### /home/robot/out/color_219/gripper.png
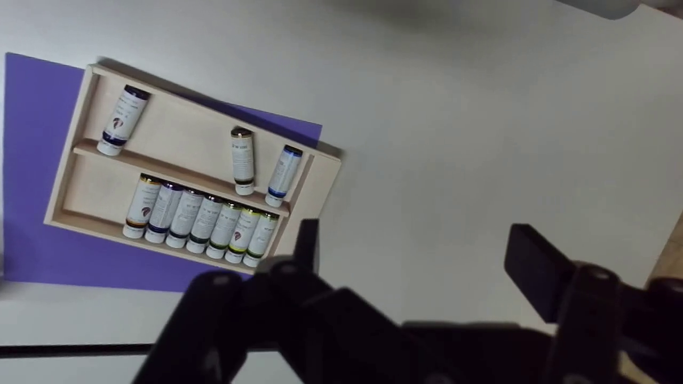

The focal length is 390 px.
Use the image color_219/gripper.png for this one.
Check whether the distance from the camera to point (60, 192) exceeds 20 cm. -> Yes.
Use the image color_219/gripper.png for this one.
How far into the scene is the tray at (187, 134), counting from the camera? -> 45.2 cm.
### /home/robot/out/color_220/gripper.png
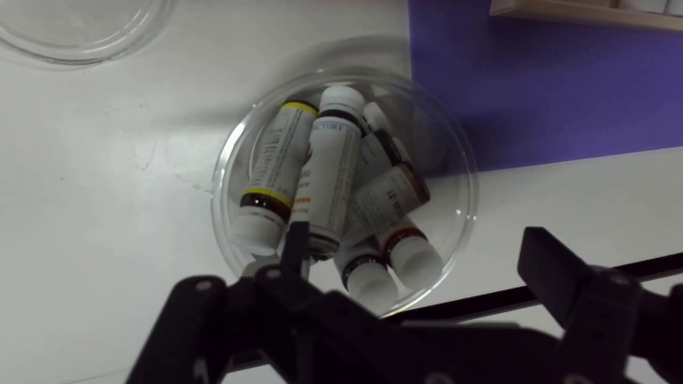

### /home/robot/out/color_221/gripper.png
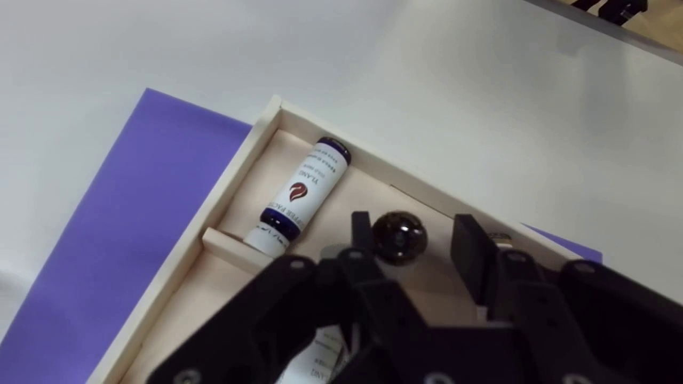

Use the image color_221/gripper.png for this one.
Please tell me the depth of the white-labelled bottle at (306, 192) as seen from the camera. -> 21.5 cm.
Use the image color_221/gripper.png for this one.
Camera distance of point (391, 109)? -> 28.2 cm.
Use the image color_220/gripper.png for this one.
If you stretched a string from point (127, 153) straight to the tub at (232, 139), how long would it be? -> 5.9 cm.
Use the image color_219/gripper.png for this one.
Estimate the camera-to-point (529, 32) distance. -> 54.3 cm.
